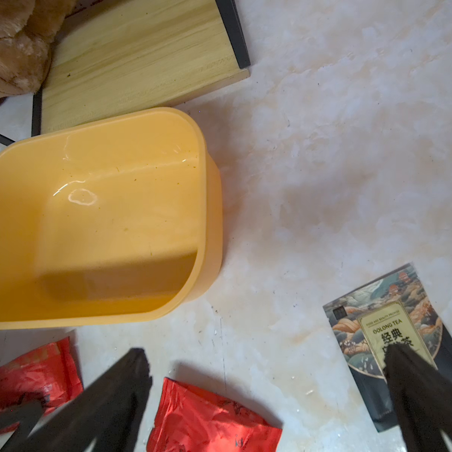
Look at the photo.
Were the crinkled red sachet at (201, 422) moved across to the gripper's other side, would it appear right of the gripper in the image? yes
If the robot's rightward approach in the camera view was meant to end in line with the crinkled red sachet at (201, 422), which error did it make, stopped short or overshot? overshot
